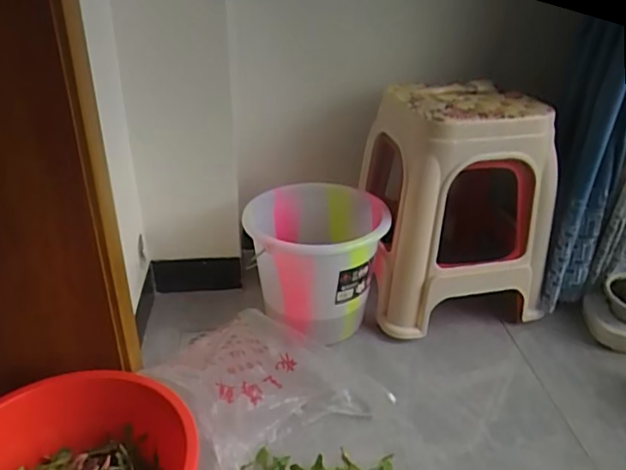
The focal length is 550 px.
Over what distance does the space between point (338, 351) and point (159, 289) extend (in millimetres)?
469

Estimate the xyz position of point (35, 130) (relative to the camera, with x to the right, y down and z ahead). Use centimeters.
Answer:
(-37.6, -14.1, 74.9)

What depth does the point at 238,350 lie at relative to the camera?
1.024 metres

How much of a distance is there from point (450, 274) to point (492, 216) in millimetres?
344

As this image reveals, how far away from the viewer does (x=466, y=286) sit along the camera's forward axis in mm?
1139

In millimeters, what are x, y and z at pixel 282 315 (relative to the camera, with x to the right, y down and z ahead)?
(-62, 163, 1126)

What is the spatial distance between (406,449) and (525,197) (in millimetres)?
559

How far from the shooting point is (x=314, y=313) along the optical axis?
1113 millimetres

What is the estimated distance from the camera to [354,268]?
106.6 centimetres

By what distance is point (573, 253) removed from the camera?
1.192 meters

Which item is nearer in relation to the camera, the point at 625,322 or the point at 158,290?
the point at 625,322

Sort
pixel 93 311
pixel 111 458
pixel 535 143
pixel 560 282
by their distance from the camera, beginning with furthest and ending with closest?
1. pixel 560 282
2. pixel 535 143
3. pixel 93 311
4. pixel 111 458

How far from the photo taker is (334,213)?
1.185 meters

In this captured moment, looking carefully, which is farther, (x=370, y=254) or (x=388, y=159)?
(x=388, y=159)

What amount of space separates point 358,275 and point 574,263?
0.500m

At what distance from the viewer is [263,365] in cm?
102.2

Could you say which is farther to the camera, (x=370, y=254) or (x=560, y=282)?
(x=560, y=282)

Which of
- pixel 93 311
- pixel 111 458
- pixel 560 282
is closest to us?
pixel 111 458

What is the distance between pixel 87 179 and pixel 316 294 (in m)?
0.482

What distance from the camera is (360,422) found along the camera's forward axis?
3.261 feet

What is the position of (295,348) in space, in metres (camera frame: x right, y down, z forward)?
(-0.035, 0.226, 1.097)

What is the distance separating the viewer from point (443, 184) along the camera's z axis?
1056 millimetres

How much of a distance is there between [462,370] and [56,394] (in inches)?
31.17
